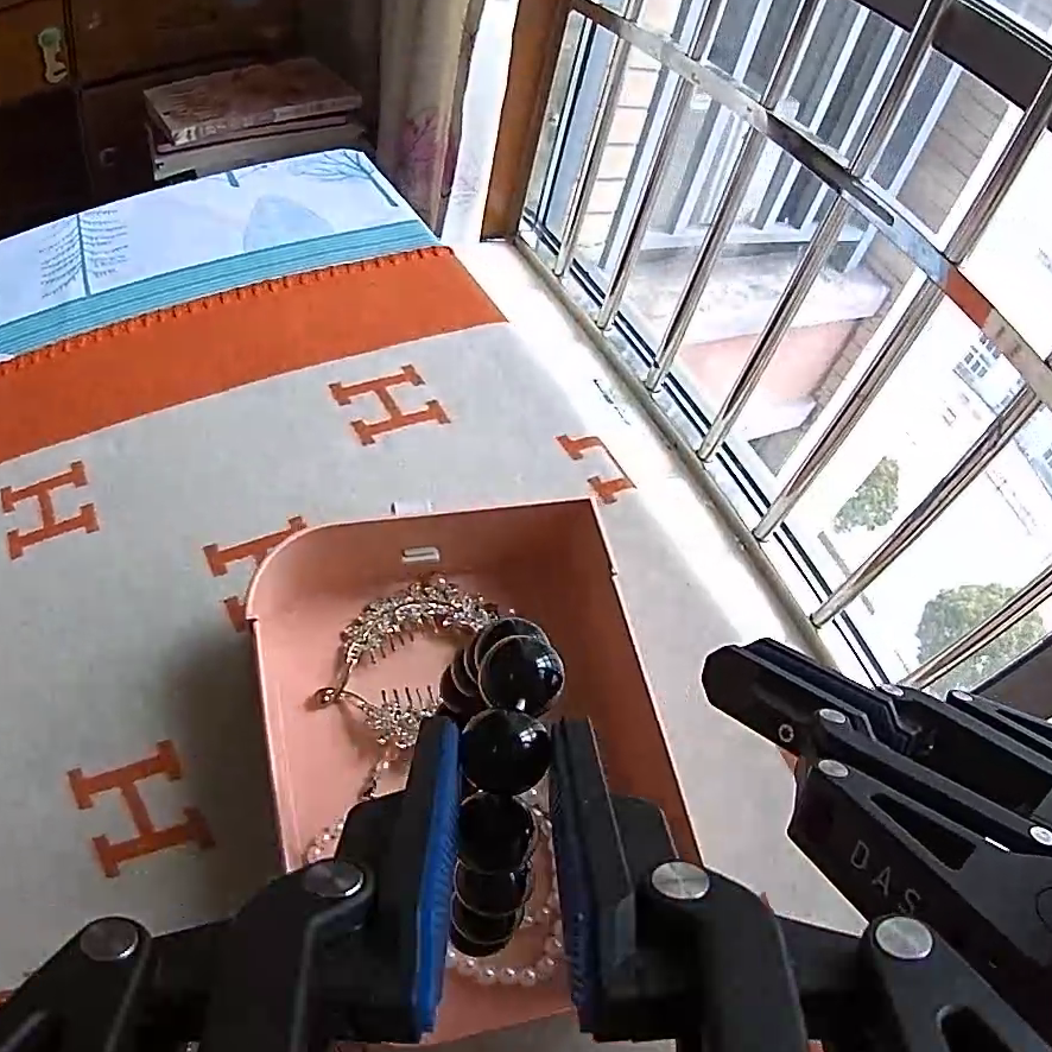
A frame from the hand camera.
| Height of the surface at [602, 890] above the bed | 182 mm. |
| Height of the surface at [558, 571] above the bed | 18 mm. |
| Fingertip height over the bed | 139 mm. |
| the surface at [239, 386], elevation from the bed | 0 mm. |
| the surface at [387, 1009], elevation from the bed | 186 mm. |
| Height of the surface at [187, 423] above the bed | 0 mm. |
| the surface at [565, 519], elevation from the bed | 40 mm. |
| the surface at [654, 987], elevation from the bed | 189 mm. |
